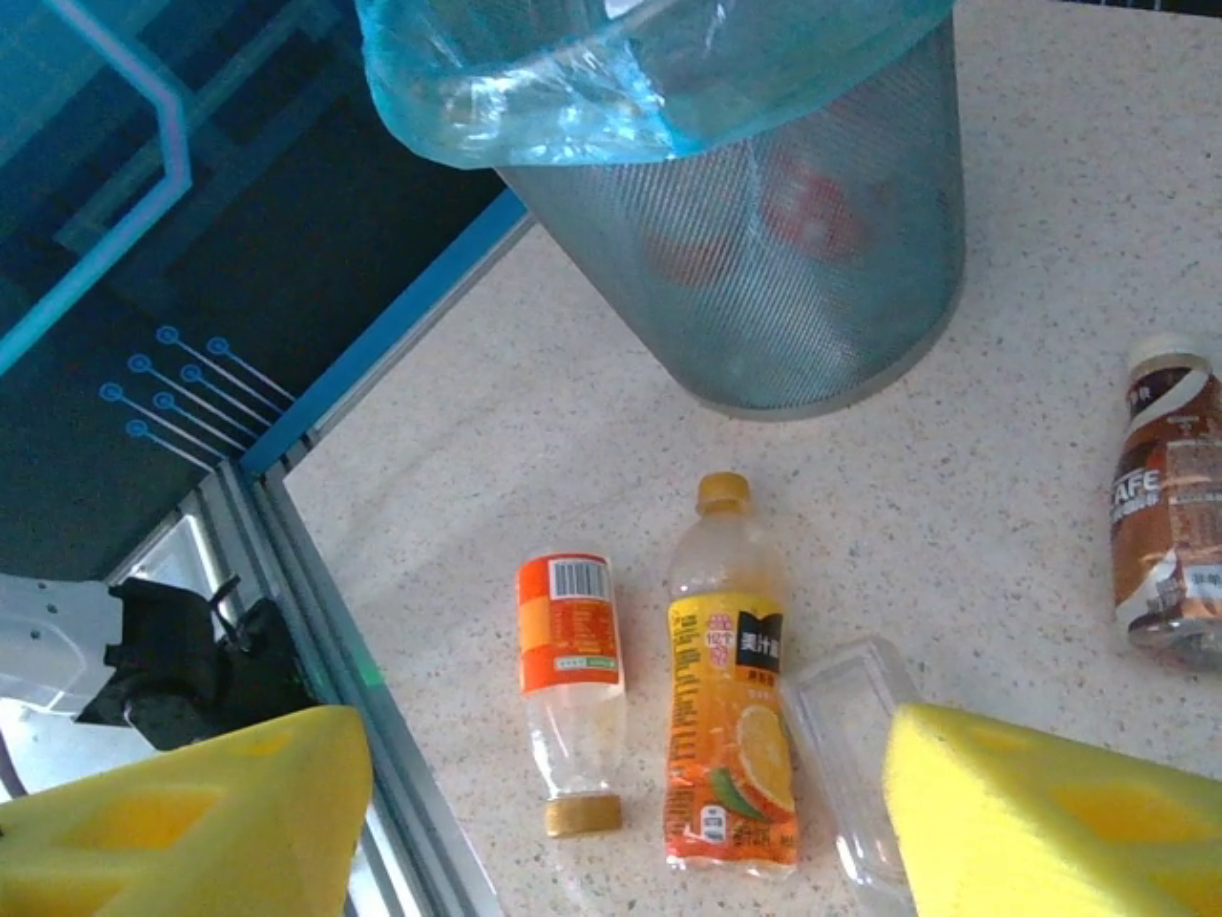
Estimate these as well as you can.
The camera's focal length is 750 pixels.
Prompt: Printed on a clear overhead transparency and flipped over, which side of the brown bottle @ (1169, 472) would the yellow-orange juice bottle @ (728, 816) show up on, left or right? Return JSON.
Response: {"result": "right"}

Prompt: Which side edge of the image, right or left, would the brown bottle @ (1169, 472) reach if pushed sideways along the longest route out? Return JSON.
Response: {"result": "left"}

